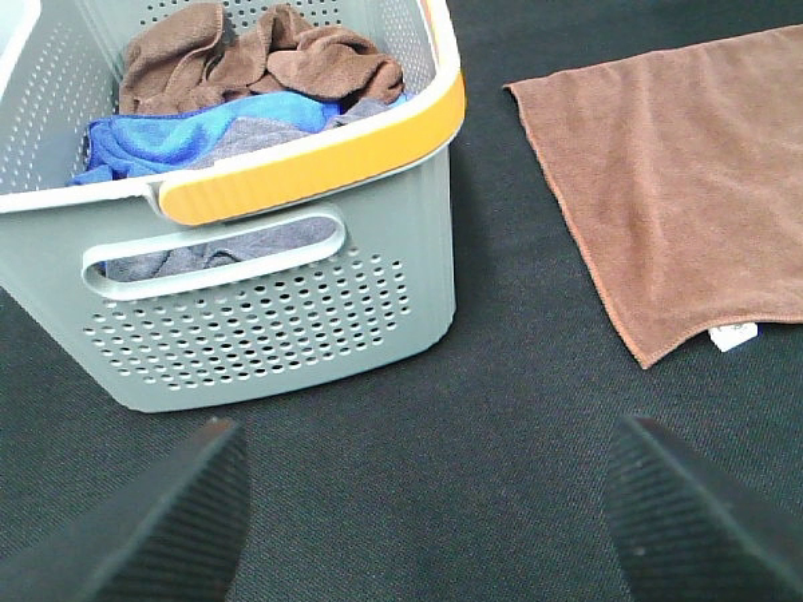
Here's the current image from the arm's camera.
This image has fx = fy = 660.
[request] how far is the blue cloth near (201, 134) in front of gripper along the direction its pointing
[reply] 38.5cm
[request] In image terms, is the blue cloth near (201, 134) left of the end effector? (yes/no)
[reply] yes
